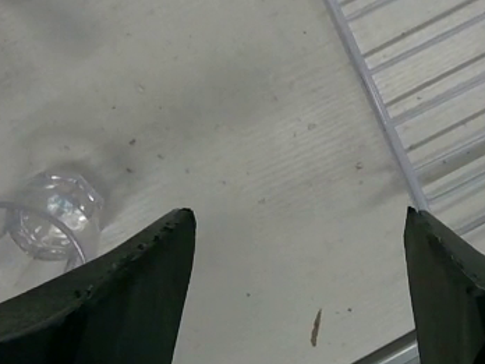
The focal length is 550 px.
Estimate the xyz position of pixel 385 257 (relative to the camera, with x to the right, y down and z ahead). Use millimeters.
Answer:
(86, 45, 322)

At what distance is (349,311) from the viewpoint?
0.333 m

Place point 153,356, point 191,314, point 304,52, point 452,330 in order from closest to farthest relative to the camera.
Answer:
point 452,330
point 153,356
point 304,52
point 191,314

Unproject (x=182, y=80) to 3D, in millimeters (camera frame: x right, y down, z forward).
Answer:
(-30, -53, 288)

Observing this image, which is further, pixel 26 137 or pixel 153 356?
pixel 26 137

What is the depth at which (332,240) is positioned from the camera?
1.043 feet

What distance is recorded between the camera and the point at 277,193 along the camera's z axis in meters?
0.308

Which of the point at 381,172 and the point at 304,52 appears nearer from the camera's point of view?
the point at 304,52

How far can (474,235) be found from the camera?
1.043ft

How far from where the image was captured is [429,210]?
0.312 meters

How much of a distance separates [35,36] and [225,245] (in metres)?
0.146

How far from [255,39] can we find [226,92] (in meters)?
0.032

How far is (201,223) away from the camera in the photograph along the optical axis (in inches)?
12.33

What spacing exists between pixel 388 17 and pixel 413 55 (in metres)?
0.025

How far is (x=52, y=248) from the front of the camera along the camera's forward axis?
1.037 ft

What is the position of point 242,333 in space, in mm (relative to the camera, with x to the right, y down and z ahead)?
(1, 92, 336)

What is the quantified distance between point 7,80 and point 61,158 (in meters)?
0.046

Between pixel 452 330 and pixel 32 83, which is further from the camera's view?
pixel 32 83

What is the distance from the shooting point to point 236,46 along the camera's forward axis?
282mm

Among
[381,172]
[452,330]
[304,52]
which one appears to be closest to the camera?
[452,330]

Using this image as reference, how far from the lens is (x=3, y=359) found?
7.6 centimetres

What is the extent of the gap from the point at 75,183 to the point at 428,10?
21.0 cm

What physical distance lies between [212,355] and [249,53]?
0.182 metres
